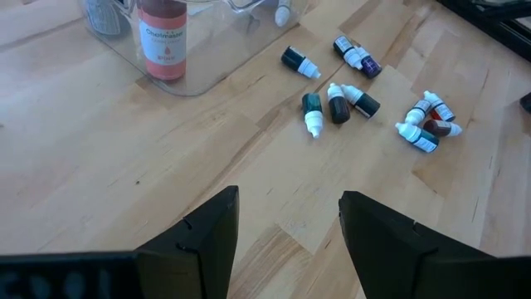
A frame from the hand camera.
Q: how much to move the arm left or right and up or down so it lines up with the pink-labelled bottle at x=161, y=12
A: left by 0.088m and up by 0.084m
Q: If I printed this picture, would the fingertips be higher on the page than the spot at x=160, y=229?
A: yes
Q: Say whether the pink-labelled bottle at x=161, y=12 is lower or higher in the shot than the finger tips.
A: higher
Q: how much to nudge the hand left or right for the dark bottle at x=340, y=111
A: right by 0.064m
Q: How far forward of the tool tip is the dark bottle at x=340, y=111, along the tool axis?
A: 0.178m
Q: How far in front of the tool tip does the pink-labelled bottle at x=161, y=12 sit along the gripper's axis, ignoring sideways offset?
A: 0.120m
